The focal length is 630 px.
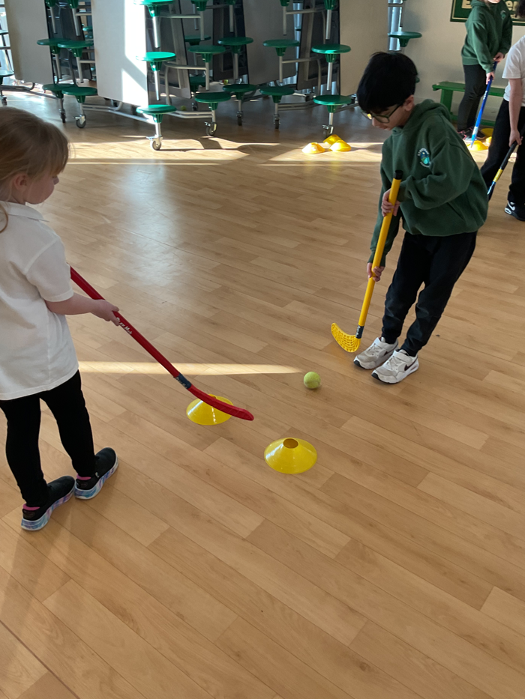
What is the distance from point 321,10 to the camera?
195 inches

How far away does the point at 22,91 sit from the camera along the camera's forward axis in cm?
629

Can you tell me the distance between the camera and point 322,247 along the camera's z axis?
325cm

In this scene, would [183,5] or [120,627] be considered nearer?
[120,627]

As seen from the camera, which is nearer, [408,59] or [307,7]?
[408,59]

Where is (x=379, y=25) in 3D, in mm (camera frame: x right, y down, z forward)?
(975, -2708, 5250)

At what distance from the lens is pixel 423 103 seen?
5.94 ft

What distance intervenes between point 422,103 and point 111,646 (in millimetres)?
1619

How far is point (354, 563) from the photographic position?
63.1 inches

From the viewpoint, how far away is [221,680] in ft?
4.44

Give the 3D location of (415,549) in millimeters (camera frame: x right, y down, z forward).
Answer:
(394, 516, 1639)

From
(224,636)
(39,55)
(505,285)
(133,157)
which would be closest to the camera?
(224,636)

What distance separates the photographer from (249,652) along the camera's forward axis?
4.62ft

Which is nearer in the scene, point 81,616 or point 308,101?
point 81,616

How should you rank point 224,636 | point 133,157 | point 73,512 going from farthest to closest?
point 133,157
point 73,512
point 224,636

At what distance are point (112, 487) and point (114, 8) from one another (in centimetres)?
406

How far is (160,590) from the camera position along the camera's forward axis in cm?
154

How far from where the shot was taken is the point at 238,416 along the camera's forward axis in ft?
6.67

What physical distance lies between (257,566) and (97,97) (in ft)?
18.9

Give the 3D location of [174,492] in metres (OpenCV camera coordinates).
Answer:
(-0.25, 0.41, 1.82)

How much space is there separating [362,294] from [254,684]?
5.98 ft

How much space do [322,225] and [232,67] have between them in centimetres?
269

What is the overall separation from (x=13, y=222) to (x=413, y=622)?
1234 millimetres
